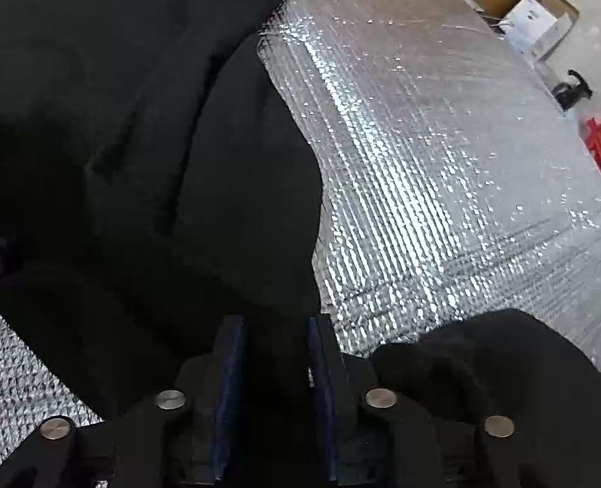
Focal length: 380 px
What's the camera's distance to the black garment @ (132, 96)?
(A) 196 mm
(B) 1072 mm
(C) 346 mm
(D) 609 mm
=> A
Check: the spot at (281, 454) nearer than 60 mm to camera?
(A) No
(B) Yes
=> A
Distance from camera: which is greater, the spot at (299, 367) or the spot at (296, 84)?
(A) the spot at (299, 367)
(B) the spot at (296, 84)
=> B
Which is farther from the spot the photo was taken from, the spot at (40, 79) or the spot at (108, 18)?
(A) the spot at (40, 79)
(B) the spot at (108, 18)
=> B
Checking: how far is the spot at (307, 28) from my camera right now?
(A) 282 mm
(B) 410 mm
=> A
Let me check the distance from the black garment @ (132, 96) to the spot at (281, 454).
(A) 414 mm
(B) 844 mm
(C) 203 mm
=> C
